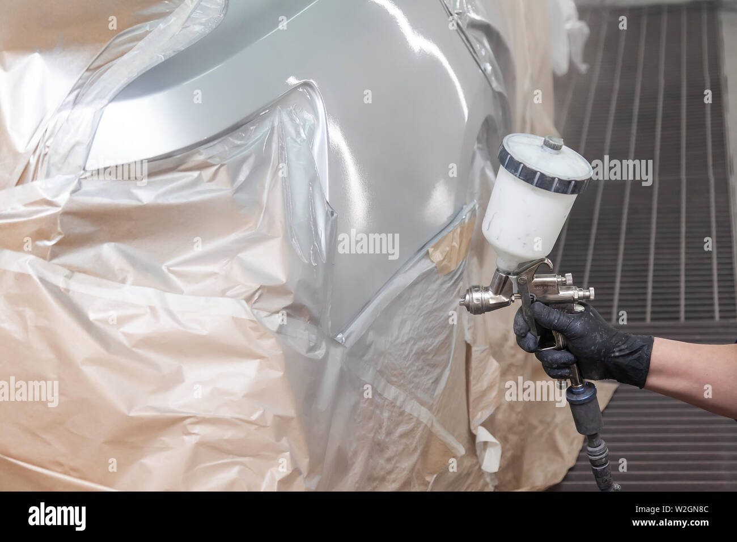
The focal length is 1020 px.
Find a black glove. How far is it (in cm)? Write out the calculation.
Position in the image: (587, 346)
Endpoints: (515, 324), (648, 365)
Span in the image = sqrt((648 - 515)^2 + (365 - 324)^2) = 139 px
Real span ≈ 15.5 cm
Depth = focal length * real span / span in the image = 1020 * 15.5 / 139 = 113.7 cm
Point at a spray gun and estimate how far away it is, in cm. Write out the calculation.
Position in the image: (519, 260)
Endpoints: (516, 134), (598, 487)
Span in the image = sqrt((598 - 516)^2 + (487 - 134)^2) = 362 px
Real span ≈ 36.2 cm
Depth = focal length * real span / span in the image = 1020 * 36.2 / 362 = 102.0 cm
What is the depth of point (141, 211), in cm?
105.2
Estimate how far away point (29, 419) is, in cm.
100.4
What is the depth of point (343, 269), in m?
1.13
